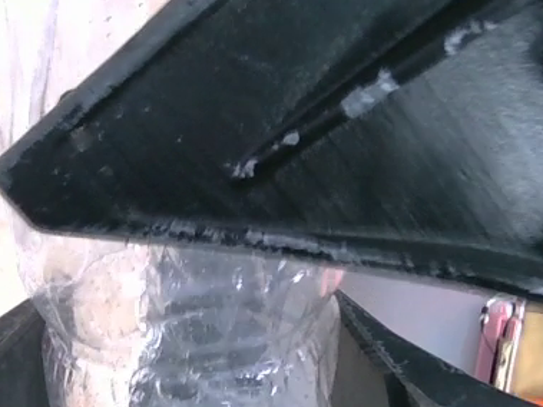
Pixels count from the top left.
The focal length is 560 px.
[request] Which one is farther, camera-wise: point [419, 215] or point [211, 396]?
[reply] Point [211, 396], by depth.
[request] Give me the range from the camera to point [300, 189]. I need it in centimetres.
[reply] 8.5 centimeters or so.
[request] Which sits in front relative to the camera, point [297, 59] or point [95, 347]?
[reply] That's point [297, 59].
